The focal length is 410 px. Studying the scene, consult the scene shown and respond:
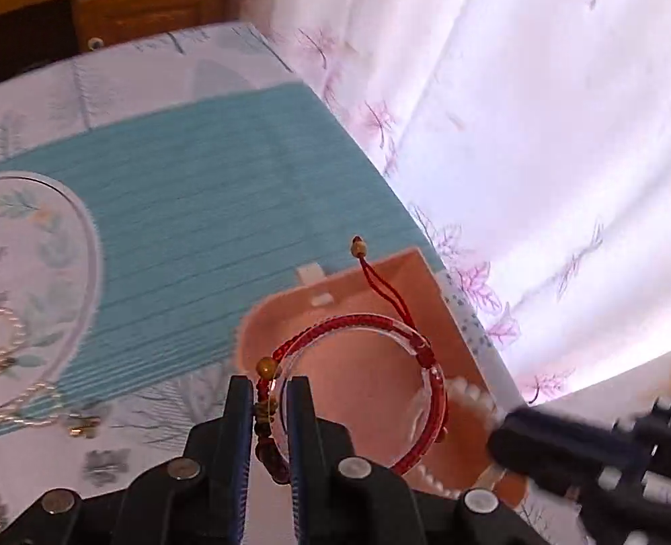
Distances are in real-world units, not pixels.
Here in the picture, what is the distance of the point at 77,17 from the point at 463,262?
0.877 m

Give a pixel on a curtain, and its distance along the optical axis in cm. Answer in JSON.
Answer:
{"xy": [583, 88], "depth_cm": 27.3}

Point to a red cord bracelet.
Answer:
[380, 323]

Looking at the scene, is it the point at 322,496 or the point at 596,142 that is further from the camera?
the point at 596,142

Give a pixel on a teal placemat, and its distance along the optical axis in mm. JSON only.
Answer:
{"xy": [174, 228], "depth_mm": 278}

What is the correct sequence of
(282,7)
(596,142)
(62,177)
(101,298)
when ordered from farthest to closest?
(282,7) > (596,142) > (62,177) > (101,298)

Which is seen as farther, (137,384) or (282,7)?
(282,7)

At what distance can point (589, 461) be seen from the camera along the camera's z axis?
112 mm

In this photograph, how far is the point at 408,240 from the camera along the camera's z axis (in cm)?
32.9

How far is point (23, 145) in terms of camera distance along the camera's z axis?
0.899 ft

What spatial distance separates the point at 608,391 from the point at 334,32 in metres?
0.621

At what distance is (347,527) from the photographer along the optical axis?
67 millimetres

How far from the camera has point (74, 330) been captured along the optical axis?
0.224 m

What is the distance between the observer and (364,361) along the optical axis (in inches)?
10.27

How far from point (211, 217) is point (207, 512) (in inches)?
9.81

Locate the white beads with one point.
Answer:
[467,394]

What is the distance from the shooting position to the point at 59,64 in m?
0.330

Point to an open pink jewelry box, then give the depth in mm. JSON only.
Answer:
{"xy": [388, 290], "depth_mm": 286}

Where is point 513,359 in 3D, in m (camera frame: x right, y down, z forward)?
(0.187, 0.088, 0.395)

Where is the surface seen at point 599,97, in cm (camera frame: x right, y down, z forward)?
(22.4, -14.1, 26.7)

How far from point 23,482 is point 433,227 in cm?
46.7

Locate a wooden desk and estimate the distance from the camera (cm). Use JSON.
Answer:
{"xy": [12, 8], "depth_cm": 51.1}

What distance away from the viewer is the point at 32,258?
23.5 cm
